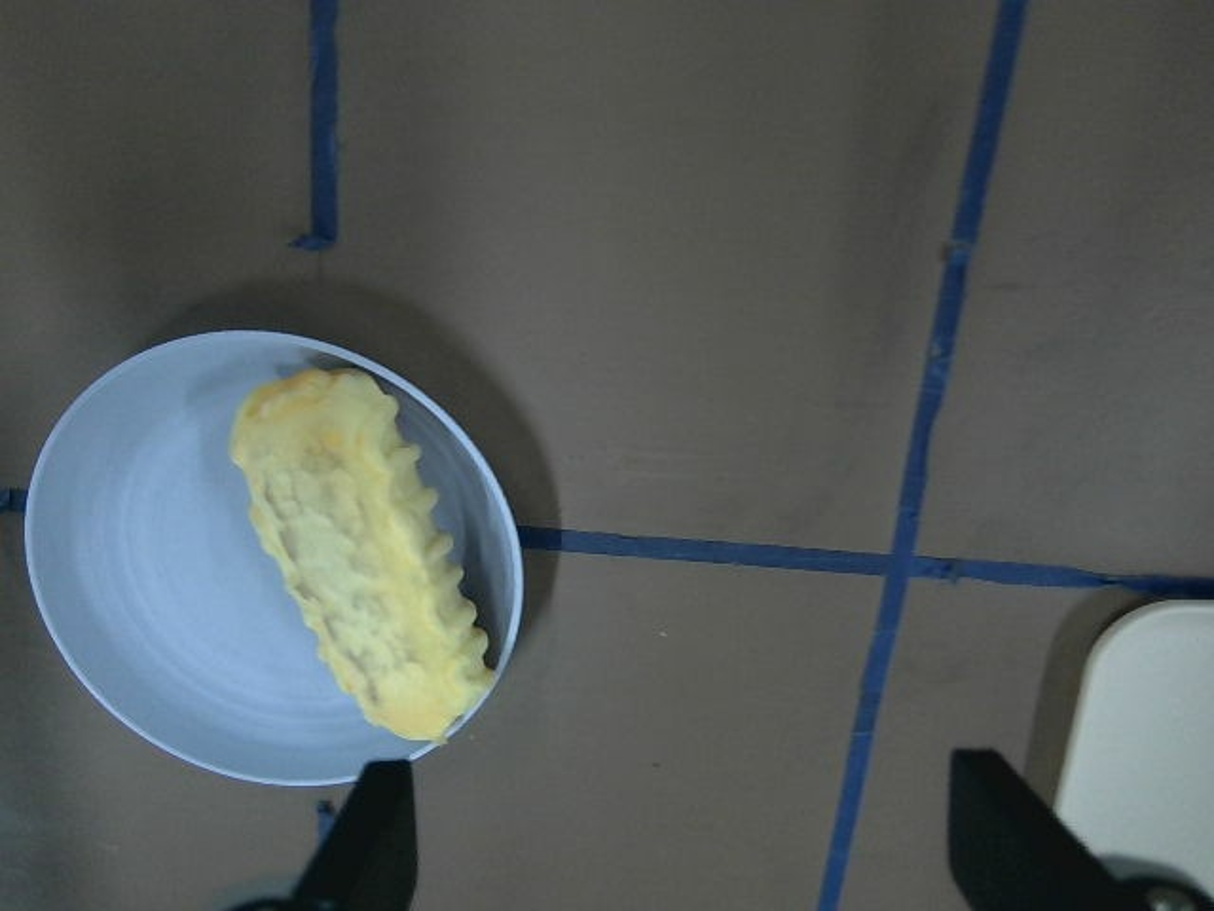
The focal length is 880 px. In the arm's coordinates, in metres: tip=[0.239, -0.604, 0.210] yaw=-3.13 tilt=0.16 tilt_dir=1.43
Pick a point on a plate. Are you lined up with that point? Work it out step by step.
Plate: at (171, 615)
Spot straight below the gripper: (653, 470)
Error right in the image ~ -0.213 m
Error up in the image ~ -0.064 m
Image right, in the arm's axes = (cos(yaw), sin(yaw)) = (cos(-3.13), sin(-3.13)) = (-1.000, -0.012)
Image up, in the arm's axes = (-sin(yaw), cos(yaw)) = (0.012, -1.000)
Move = error right * image right + error up * image up = -0.213 * (-1.000, -0.012) + (-0.064) * (0.012, -1.000) = (0.212, 0.067) m
Goal = tip + move = (0.239, -0.604) + (0.212, 0.067) = (0.451, -0.537) m
Length of the move = sqrt(0.212**2 + 0.067**2) = 0.222 m
Lined up (within 0.02 m)? 0.222 >= 0.02, so no
